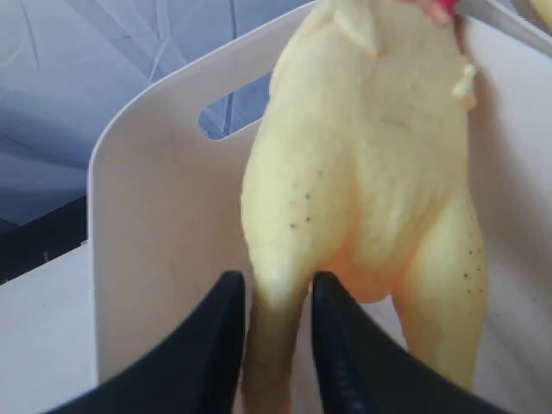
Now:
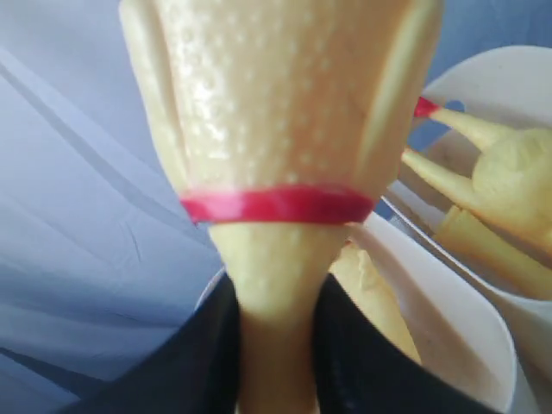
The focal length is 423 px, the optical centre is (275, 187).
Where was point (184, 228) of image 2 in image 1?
[110, 32]
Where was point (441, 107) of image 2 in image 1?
out of view
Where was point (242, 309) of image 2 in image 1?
moved
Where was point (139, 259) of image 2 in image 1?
[36, 61]
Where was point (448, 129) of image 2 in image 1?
out of view
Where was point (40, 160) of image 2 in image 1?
out of view
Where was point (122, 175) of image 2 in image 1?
out of view
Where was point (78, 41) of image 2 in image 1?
out of view
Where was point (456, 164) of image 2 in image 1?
out of view
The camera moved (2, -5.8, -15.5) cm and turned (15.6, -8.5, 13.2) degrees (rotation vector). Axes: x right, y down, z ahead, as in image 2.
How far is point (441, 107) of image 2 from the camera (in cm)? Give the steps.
Match in image 1: out of view, so can't triangulate
Depth by eye ≈ 39.3 cm
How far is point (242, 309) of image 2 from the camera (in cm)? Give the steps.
Match in image 1: it moved, so can't triangulate
Depth by eye ≈ 10.2 cm
